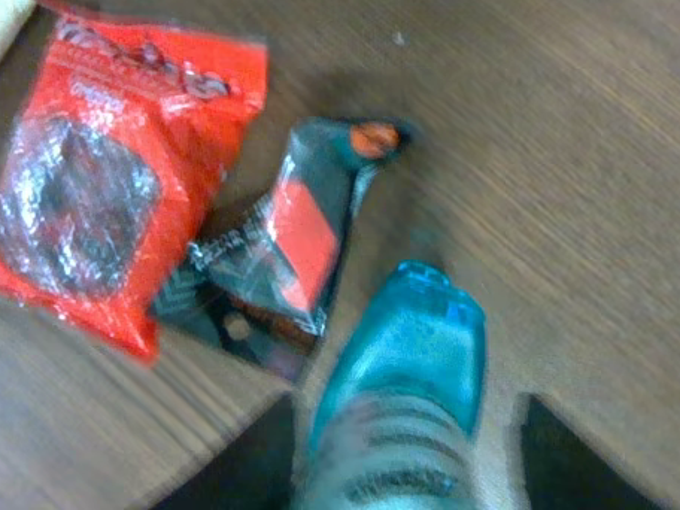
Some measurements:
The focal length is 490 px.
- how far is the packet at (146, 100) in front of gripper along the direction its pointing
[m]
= 0.146
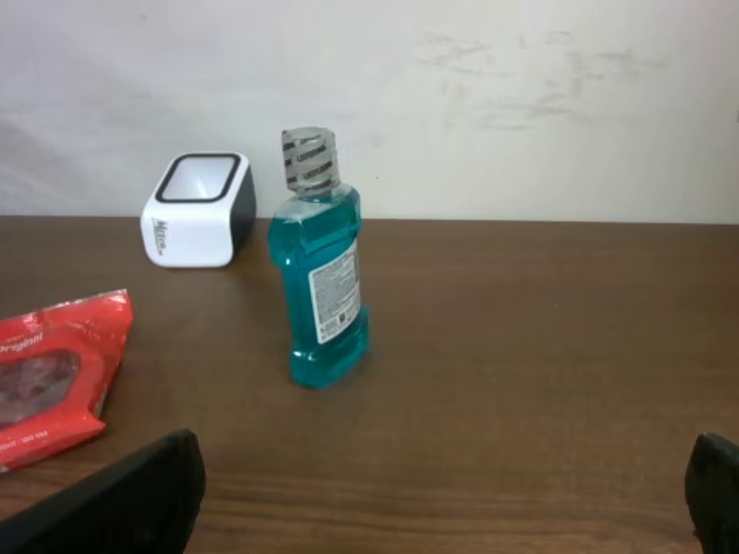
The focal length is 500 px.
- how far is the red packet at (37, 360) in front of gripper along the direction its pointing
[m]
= 0.237
